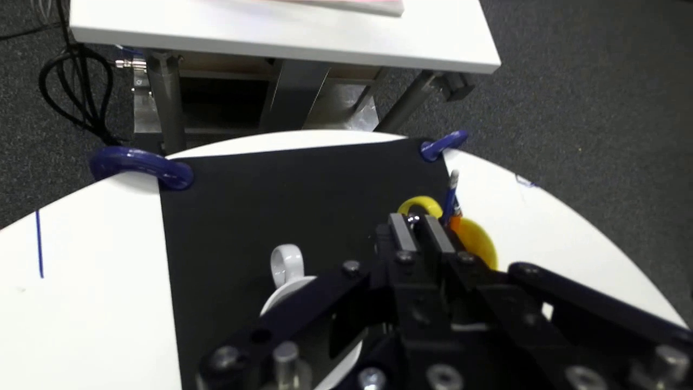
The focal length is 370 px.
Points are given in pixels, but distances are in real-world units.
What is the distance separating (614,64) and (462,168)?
7.416ft

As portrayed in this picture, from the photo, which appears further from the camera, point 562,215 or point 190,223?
point 562,215

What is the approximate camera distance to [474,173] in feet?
1.784

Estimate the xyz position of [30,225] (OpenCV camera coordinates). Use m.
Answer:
(-0.288, 0.029, 0.345)

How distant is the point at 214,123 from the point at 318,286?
86.8 cm

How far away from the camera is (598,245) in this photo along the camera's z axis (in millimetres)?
579

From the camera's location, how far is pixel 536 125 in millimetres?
1749

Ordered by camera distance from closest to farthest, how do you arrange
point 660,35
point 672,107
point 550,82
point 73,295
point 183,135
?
point 73,295 → point 183,135 → point 550,82 → point 672,107 → point 660,35

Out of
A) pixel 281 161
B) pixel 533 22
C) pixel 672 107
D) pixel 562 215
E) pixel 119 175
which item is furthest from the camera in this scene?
pixel 672 107

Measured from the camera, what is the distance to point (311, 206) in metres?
0.441

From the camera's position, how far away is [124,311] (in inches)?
13.62

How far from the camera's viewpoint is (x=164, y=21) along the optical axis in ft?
1.412

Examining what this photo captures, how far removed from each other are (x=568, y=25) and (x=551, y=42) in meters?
0.236

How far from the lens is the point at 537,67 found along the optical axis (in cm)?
190.3

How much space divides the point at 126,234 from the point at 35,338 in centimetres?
10.9

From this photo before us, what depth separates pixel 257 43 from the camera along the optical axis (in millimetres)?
467

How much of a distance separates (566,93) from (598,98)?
23.4cm

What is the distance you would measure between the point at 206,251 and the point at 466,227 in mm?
277

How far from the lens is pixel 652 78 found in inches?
88.18

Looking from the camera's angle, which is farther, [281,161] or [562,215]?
[562,215]

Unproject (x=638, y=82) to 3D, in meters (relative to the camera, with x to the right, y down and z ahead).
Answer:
(1.746, -0.656, 2.175)

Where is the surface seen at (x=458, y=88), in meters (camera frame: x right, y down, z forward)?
(0.202, -0.184, 0.639)

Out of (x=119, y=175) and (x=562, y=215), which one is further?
(x=562, y=215)
